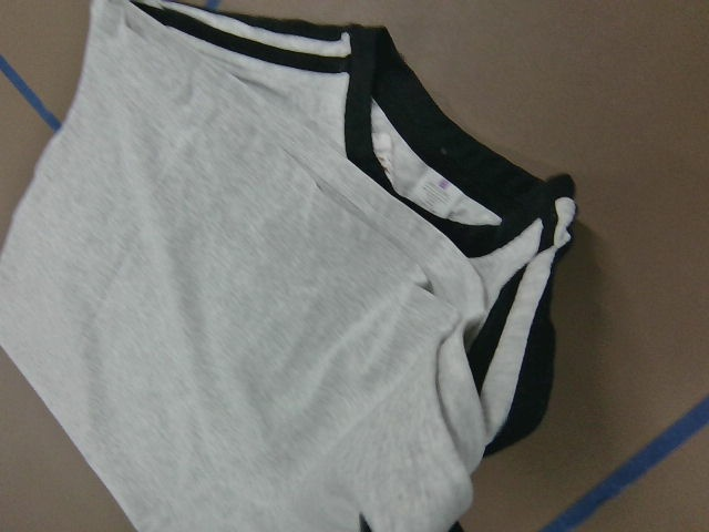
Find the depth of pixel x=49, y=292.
43.0 cm.
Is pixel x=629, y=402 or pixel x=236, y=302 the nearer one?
Pixel x=629, y=402.
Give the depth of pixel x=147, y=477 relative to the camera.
39.3 cm.
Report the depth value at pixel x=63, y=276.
42.3 cm.
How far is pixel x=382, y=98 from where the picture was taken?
31.8 cm.
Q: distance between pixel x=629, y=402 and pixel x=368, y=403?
14.7 cm.
